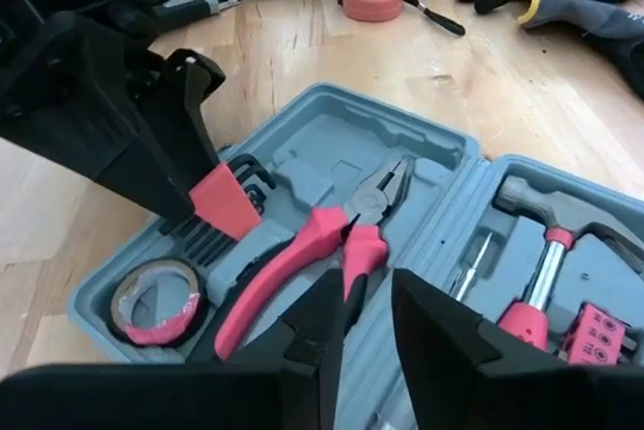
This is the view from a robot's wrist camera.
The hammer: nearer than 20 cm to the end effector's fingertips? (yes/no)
Yes
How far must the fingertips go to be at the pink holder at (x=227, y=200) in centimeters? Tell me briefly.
Close to 11.4 cm.
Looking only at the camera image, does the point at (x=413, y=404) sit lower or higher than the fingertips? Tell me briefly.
In the camera image, the point at (x=413, y=404) appears lower than the fingertips.
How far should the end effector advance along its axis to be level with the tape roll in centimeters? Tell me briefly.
That'd be 6.2 cm.
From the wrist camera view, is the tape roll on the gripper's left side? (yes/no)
Yes
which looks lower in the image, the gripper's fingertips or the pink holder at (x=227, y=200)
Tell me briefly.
In the image, the gripper's fingertips appear lower than the pink holder at (x=227, y=200).
